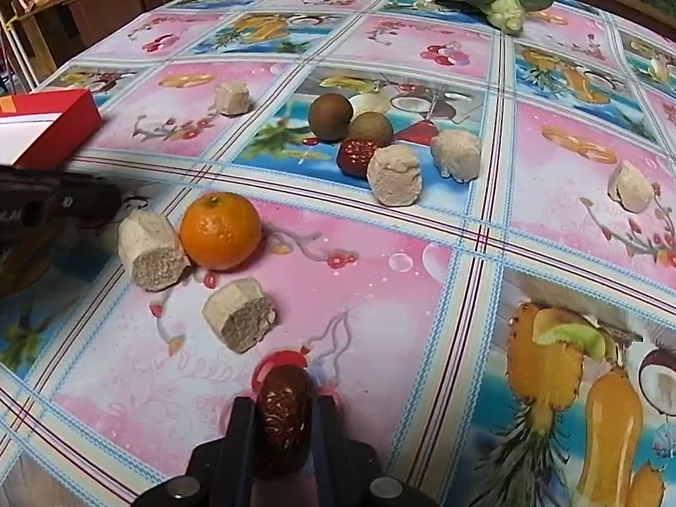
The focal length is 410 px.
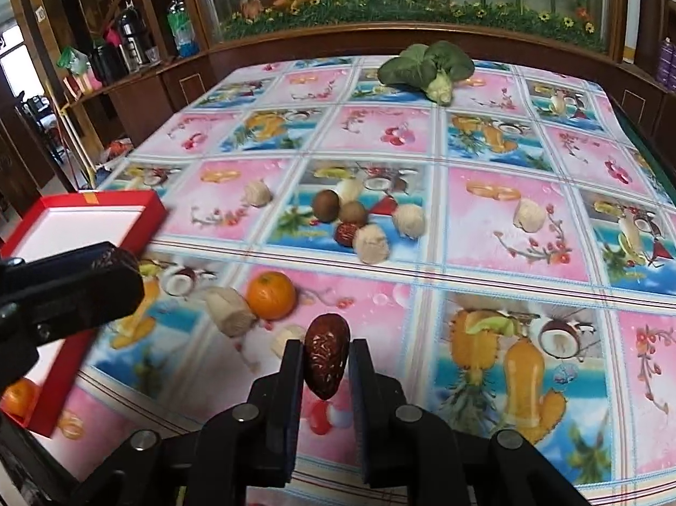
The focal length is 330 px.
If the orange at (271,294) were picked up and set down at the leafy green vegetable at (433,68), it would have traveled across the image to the right.
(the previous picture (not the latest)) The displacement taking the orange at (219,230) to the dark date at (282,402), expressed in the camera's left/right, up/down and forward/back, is 23 millimeters right, 57 millimeters down and 32 millimeters back.
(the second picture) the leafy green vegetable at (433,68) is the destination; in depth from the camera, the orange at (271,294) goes farther
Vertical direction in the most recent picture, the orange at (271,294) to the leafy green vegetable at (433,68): up.
